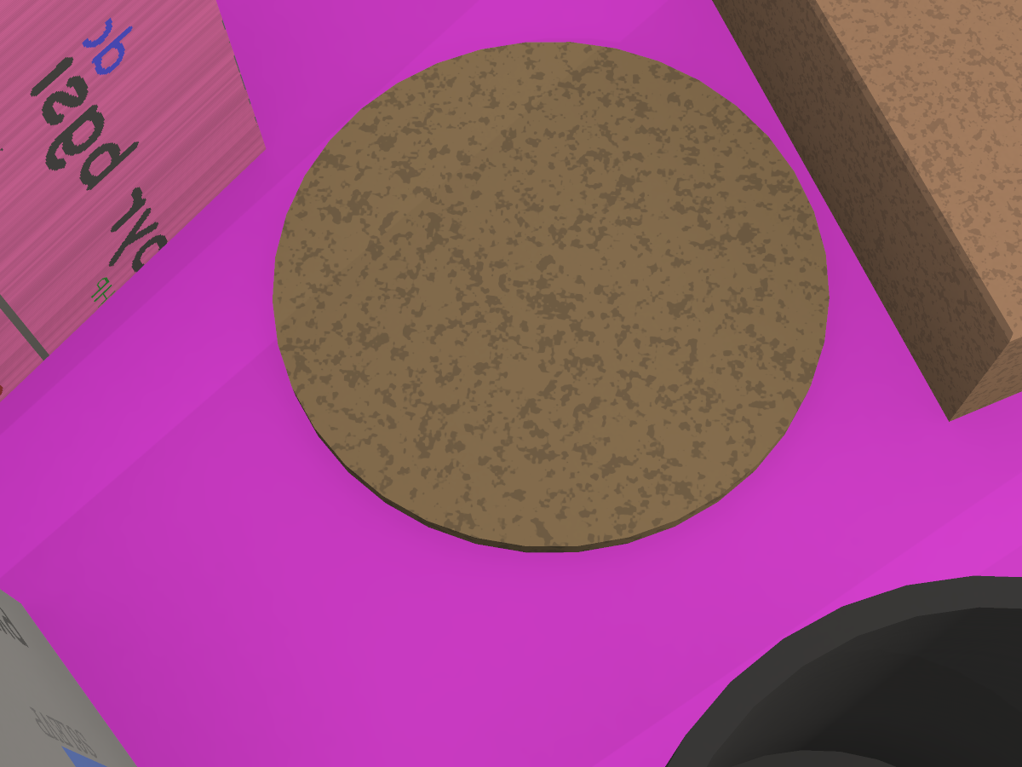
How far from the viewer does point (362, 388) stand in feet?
0.831

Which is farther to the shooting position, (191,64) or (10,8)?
(191,64)

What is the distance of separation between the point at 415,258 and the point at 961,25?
0.099 m

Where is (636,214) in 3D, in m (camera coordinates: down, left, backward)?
(-0.030, -0.022, -0.264)

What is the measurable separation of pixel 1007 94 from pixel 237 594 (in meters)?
0.148

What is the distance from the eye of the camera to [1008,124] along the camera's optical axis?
0.232 metres

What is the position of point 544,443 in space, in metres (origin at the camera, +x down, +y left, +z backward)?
(0.010, -0.006, -0.249)

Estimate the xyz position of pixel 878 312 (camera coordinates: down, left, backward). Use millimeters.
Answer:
(-13, -65, -261)

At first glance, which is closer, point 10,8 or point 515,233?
point 10,8

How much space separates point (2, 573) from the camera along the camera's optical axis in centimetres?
24.7

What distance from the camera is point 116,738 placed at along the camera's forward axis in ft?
0.770

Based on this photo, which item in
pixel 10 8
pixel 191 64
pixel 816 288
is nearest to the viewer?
pixel 10 8

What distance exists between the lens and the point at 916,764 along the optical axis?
0.222 meters

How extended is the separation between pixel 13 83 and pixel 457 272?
84 mm

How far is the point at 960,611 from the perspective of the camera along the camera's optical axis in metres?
0.138

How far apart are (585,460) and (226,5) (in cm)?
11.6

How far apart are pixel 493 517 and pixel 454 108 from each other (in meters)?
0.078

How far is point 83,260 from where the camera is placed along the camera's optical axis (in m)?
0.249

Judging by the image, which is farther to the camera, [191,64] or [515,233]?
[515,233]

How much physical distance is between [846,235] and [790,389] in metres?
0.033

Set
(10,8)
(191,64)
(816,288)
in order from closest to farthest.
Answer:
1. (10,8)
2. (191,64)
3. (816,288)

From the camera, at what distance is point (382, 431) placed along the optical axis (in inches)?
9.85

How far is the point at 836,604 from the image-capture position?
242 mm
